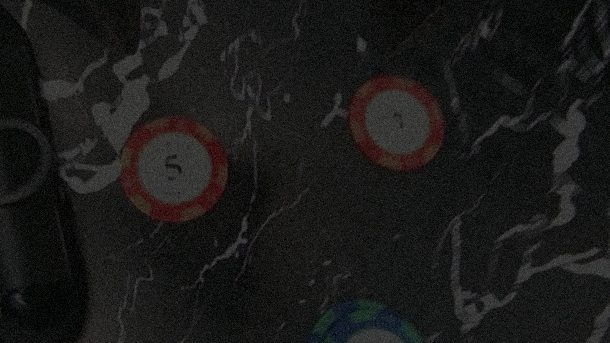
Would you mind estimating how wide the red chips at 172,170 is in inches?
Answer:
1.5
